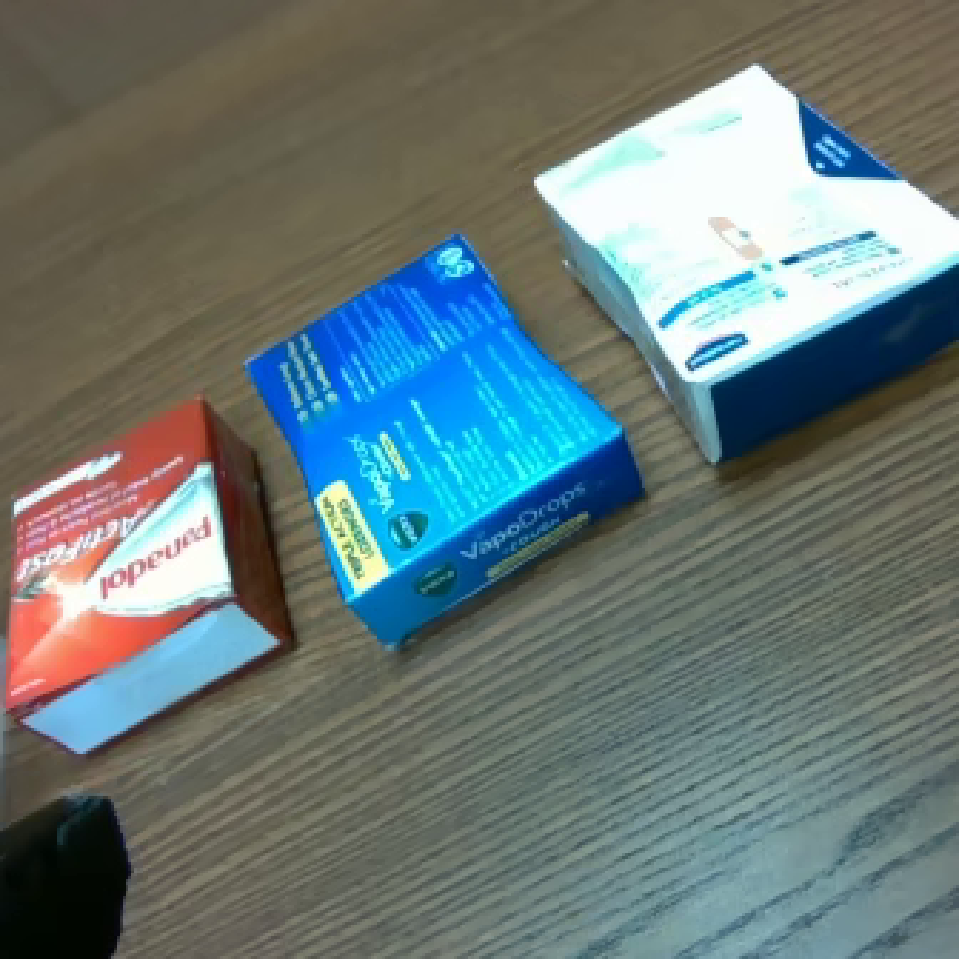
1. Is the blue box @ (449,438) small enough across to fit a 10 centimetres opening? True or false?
true
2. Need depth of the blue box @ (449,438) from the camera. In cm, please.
Around 24.5 centimetres.
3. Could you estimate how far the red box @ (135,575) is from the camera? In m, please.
Its depth is about 0.255 metres.
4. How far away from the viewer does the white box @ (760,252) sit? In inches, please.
It's about 9.3 inches away.
